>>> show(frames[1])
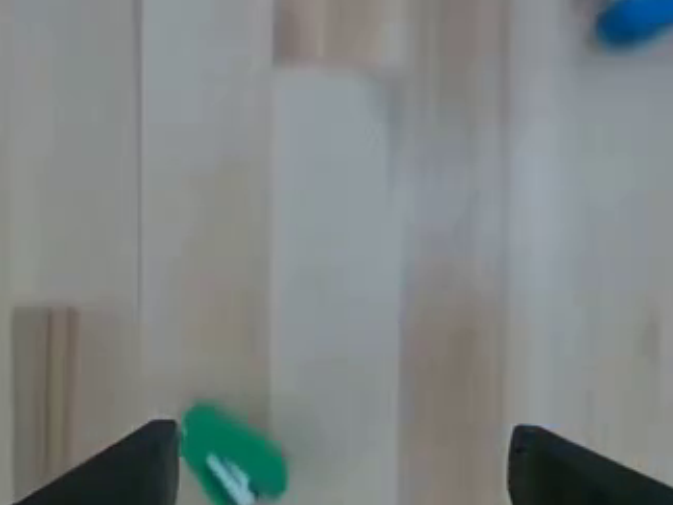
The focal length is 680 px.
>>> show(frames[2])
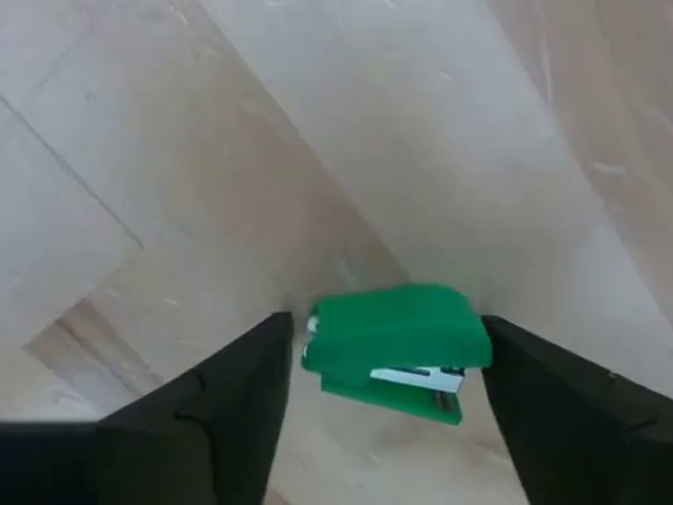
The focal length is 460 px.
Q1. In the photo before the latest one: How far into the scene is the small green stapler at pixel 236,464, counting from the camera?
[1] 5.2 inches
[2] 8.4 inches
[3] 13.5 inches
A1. 2

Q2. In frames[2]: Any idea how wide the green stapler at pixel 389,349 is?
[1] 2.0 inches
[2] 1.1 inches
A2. 2

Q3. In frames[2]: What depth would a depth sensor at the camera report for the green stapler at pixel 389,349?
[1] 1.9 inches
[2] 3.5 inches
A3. 2

